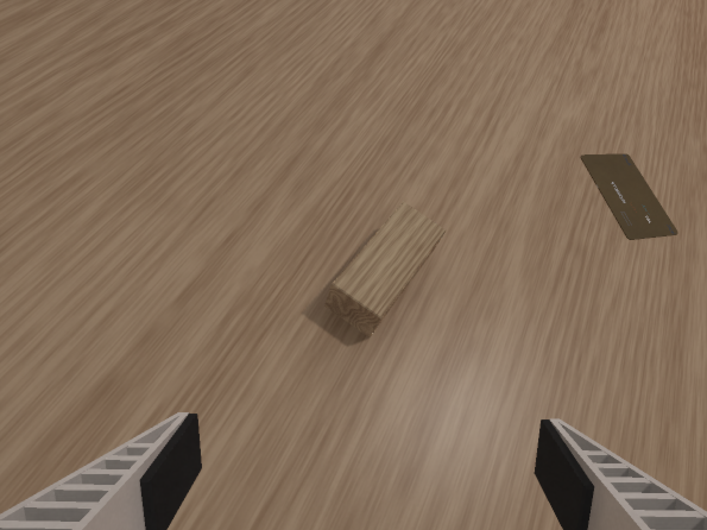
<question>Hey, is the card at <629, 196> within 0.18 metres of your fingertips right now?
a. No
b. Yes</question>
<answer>a.</answer>
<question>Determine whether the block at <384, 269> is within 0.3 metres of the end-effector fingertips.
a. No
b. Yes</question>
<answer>b.</answer>
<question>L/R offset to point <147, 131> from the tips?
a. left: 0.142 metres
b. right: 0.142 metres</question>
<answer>a.</answer>
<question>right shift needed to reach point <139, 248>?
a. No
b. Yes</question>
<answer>a.</answer>
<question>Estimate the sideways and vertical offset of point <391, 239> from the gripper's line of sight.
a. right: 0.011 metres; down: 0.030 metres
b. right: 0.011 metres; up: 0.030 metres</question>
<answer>b.</answer>
